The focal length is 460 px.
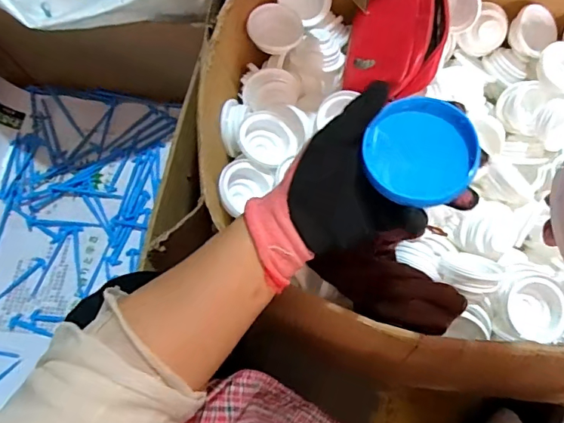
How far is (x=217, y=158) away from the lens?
53.5cm

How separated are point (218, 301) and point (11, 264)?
682 mm

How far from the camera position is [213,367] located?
0.345m

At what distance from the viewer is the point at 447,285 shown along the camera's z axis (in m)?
0.501

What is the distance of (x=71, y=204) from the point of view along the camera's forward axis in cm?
89.6

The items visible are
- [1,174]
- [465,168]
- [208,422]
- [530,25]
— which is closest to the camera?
[465,168]

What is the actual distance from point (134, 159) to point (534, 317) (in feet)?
2.406

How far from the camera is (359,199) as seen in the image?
0.331 m

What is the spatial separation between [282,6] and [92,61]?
59.3cm

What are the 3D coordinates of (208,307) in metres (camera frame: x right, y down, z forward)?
(-0.050, 0.065, 0.329)

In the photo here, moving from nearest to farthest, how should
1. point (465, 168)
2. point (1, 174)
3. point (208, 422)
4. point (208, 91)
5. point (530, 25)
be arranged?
point (465, 168)
point (208, 422)
point (208, 91)
point (530, 25)
point (1, 174)

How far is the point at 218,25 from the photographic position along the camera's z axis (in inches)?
21.85

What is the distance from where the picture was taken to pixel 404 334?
429 mm

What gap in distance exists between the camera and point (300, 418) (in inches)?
24.84

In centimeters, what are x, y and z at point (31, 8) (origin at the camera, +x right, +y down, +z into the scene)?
(-38.1, -31.2, 71.9)

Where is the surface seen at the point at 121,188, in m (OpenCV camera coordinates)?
(-0.300, -0.046, 0.904)

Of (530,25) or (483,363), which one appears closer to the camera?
(483,363)

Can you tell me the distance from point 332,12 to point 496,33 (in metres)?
0.236

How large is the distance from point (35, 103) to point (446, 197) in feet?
2.975

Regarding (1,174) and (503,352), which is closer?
(503,352)

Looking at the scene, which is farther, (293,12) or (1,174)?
(1,174)

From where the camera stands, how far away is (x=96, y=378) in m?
0.314

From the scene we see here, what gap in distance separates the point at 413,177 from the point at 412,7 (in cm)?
34.9
